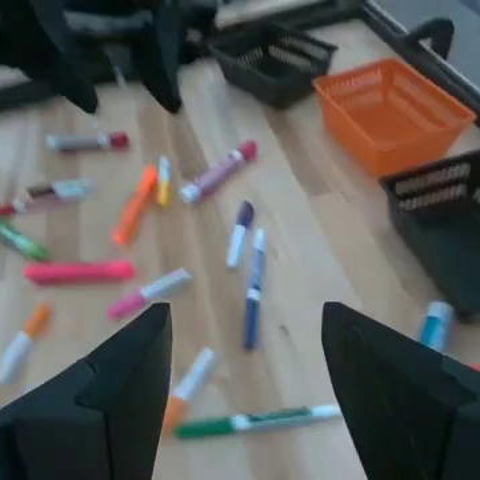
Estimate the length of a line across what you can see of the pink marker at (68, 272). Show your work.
Actual size: about 11.9 cm
Edges: (24, 274), (133, 271)
Size in the image = sqrt((133 - 24)^2 + (274 - 271)^2) = 109 px
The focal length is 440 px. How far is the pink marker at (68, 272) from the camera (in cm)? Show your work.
Depth = focal length * actual size / size in the image = 440 * 11.9 / 109 = 48.0 cm
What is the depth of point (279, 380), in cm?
36.0
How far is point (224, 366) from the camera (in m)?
0.377
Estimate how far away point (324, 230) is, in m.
0.453
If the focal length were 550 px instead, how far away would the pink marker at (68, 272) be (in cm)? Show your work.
Depth = focal length * actual size / size in the image = 550 * 11.9 / 109 = 60.0 cm
